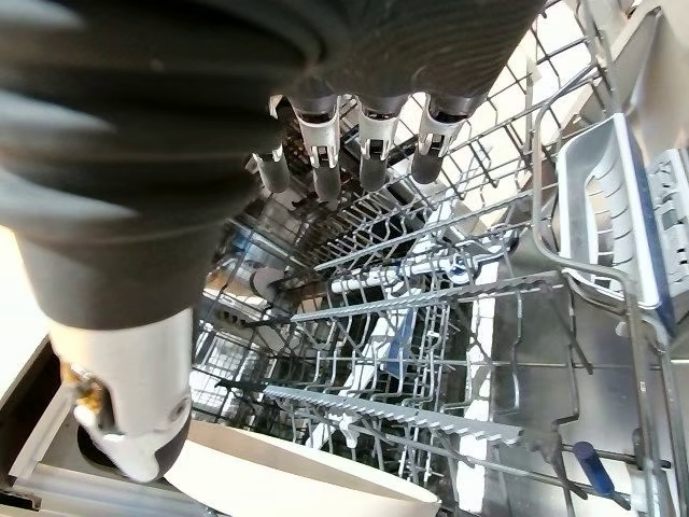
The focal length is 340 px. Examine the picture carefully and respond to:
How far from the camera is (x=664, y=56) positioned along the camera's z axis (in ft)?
0.962

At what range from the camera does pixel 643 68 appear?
1.059ft

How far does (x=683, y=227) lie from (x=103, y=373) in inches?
12.98

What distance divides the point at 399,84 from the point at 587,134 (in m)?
0.267

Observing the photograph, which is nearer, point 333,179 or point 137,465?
point 137,465

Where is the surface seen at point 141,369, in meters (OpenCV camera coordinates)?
(-0.044, 0.022, 0.079)

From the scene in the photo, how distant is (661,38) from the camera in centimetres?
29.7

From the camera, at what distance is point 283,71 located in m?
0.062

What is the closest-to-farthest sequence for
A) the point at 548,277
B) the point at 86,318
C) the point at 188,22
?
the point at 188,22
the point at 86,318
the point at 548,277

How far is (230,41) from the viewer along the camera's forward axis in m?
0.051

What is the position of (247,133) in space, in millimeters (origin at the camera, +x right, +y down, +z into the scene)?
(-15, -27, 63)

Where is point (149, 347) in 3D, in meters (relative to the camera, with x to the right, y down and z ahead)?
(-0.040, 0.016, 0.076)

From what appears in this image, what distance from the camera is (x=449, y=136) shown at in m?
0.158

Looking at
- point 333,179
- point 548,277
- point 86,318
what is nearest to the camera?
point 86,318

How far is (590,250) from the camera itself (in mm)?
249

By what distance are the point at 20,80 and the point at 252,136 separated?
1.32 inches

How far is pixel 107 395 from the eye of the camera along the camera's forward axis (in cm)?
8.2

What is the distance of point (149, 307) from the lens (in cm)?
7.0

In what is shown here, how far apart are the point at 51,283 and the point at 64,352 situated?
0.019 meters

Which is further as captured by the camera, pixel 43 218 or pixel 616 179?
pixel 616 179

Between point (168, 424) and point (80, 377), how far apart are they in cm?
4.0

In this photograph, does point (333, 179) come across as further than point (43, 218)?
Yes

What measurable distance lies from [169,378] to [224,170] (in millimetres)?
57
